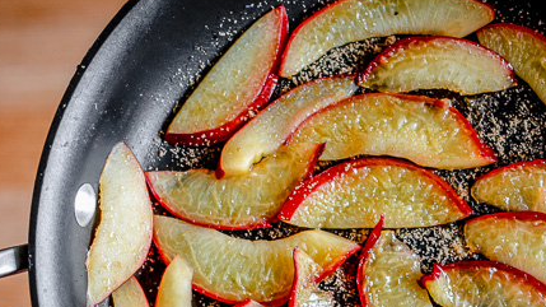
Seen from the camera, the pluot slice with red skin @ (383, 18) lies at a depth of 316 mm.
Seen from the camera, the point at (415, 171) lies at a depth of 308 mm.
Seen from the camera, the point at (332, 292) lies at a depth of 313 mm.
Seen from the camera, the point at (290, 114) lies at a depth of 312 mm.
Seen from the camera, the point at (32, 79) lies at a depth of 348 mm.
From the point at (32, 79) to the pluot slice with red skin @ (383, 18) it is 133 mm.
